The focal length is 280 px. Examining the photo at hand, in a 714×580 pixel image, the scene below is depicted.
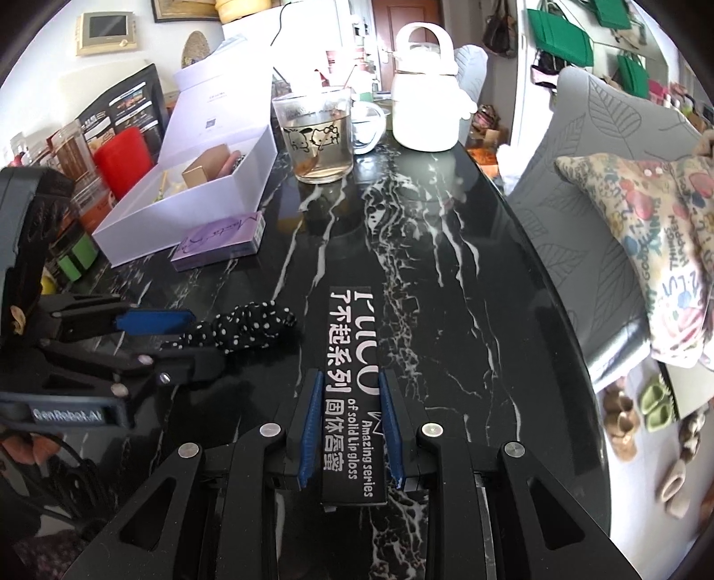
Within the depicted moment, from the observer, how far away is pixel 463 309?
0.548 feet

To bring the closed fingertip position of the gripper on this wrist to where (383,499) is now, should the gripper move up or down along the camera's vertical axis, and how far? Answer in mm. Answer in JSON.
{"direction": "down", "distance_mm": 37}

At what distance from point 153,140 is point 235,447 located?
59.7 cm

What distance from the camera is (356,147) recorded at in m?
0.296

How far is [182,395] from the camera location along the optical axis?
0.147 metres

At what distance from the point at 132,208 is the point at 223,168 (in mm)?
158

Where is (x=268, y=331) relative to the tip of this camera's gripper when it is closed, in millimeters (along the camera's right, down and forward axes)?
(-49, -21, 26)

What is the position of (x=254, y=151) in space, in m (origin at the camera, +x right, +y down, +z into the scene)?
(-0.115, -0.183, 0.276)

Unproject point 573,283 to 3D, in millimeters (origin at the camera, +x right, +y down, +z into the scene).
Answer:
(295, -29, 276)

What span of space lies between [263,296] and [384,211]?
136mm

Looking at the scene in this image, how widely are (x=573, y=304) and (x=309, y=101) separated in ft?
1.274

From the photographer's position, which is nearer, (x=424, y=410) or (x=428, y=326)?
(x=424, y=410)

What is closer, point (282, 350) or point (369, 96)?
point (282, 350)

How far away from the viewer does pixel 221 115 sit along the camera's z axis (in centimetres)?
35.7

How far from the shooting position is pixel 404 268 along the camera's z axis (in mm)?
195

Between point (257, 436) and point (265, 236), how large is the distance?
203mm

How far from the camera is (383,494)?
8.6cm

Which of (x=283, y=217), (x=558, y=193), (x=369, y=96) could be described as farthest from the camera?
(x=369, y=96)

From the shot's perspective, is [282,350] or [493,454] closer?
[493,454]

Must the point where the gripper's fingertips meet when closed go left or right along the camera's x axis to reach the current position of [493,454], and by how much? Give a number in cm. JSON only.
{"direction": "right", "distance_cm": 4.2}

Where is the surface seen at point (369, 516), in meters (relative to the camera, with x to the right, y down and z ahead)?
(0.009, 0.098, 0.099)

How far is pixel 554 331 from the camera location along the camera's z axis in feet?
0.481

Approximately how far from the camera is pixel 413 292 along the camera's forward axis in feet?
0.592

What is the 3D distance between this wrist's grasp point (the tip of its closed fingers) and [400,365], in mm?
32

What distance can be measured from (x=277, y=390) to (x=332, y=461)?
6.3 cm

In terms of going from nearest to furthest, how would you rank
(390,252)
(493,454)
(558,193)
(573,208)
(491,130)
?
(493,454) < (390,252) < (573,208) < (558,193) < (491,130)

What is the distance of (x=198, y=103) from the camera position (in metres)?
0.368
